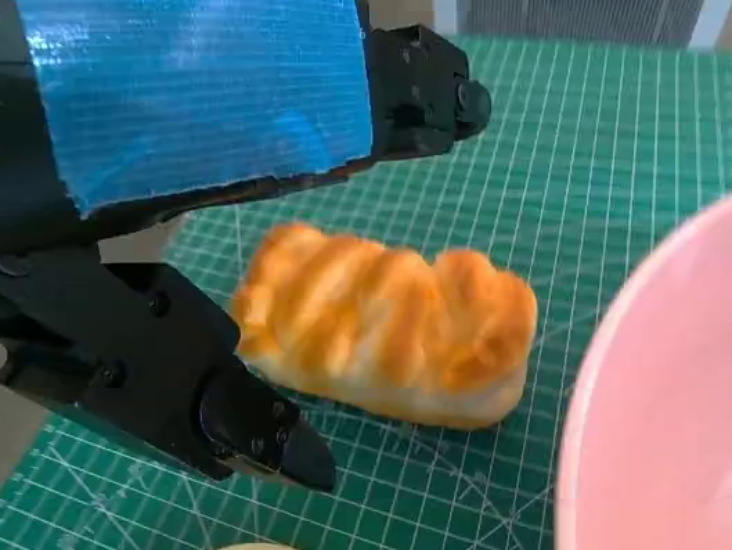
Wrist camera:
oblong bread in view:
yes
